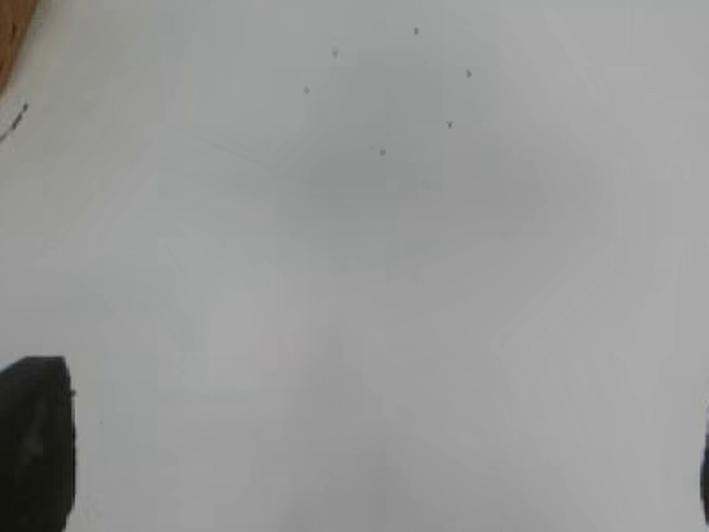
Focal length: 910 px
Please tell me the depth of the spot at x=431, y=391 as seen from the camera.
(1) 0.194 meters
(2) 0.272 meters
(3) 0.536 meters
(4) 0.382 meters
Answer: 4
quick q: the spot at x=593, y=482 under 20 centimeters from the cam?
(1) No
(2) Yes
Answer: 1
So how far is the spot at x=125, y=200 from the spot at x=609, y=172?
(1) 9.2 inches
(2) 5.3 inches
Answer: 1
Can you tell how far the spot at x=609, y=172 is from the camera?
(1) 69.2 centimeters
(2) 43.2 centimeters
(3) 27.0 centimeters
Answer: 2
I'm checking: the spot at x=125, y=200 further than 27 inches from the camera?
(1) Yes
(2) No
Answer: 2
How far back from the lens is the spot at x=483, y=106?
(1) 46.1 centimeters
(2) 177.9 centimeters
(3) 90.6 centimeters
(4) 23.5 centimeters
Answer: 1
